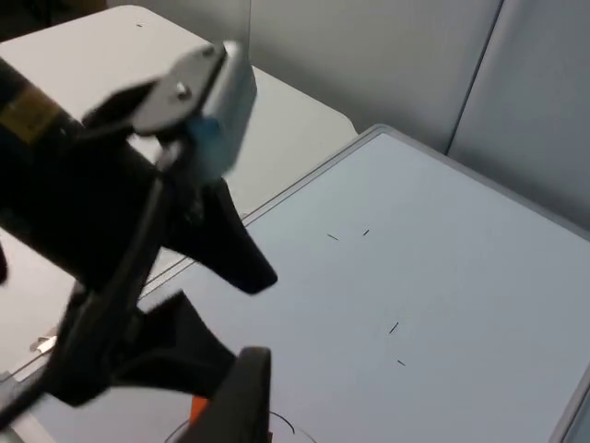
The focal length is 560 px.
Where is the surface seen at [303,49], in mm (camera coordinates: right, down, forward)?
(15, -297, 892)

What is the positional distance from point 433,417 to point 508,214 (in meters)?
0.319

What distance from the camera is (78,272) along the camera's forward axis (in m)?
0.231

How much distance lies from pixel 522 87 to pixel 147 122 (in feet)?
1.945

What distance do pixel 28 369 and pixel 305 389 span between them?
241 mm

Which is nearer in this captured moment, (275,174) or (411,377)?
(411,377)

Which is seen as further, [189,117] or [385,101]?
[385,101]

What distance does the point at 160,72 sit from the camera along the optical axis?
34.26 inches

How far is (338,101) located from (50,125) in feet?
2.384

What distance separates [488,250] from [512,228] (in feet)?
0.194

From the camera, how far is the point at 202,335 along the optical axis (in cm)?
24.5

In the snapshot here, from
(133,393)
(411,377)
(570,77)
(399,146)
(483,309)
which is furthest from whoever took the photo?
(399,146)

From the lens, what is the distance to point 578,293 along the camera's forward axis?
0.628 metres

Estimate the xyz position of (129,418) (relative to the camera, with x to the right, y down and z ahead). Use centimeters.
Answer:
(-13.6, 14.9, 46.7)

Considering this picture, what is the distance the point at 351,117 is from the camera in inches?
35.28

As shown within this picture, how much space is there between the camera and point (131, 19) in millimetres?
981

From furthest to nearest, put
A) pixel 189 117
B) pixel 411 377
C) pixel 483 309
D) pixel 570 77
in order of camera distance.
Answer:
1. pixel 570 77
2. pixel 483 309
3. pixel 411 377
4. pixel 189 117

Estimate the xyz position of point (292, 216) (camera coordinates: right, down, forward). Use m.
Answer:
(-0.002, -0.025, 0.662)

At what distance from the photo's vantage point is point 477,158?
784 millimetres

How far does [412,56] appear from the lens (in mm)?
771

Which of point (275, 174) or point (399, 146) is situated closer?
point (275, 174)

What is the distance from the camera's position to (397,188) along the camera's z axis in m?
0.720

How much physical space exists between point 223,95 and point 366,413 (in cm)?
35.1
